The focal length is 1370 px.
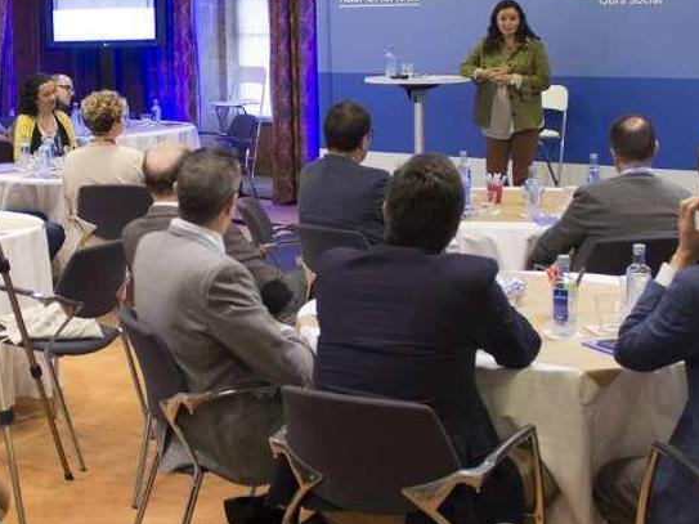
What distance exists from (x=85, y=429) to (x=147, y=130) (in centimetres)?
534

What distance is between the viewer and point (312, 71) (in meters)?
12.1

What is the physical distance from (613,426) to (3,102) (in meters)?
10.4

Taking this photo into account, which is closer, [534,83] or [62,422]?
[62,422]

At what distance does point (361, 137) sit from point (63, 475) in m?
1.86

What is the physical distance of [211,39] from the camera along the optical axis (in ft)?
43.3

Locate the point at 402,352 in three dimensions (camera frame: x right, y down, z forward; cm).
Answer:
(12, 21, 319)

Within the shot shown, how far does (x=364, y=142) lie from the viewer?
5914 millimetres

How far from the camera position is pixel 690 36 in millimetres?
8779

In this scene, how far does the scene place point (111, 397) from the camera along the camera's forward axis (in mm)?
6287

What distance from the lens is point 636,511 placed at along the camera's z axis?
338cm

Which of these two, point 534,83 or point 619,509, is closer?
point 619,509

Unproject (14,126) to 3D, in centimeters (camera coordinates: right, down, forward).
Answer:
(-222, -90, 917)

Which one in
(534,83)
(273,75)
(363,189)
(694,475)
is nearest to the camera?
(694,475)

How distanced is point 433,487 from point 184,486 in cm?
216

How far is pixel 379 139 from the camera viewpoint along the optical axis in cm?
1063

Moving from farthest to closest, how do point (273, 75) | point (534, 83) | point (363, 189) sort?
1. point (273, 75)
2. point (534, 83)
3. point (363, 189)

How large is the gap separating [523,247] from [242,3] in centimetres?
789

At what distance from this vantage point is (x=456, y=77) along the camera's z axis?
920 cm

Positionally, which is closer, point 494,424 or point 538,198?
point 494,424

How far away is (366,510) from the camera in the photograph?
10.3 feet

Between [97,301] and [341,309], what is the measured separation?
2.31m

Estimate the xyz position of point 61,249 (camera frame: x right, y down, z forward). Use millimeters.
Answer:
(-1600, -72, 7669)
